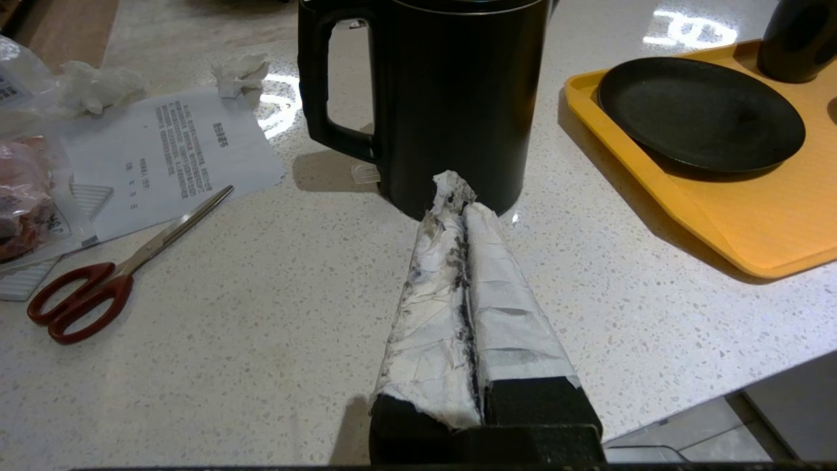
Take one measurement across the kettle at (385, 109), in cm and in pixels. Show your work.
Physical size ≈ 17.3 cm
Opposite edges: (303, 109), (533, 109)
Apparent size = 533 − 303 = 230 px
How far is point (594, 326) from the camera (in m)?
0.315
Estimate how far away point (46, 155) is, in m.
0.427
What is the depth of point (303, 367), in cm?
29.6
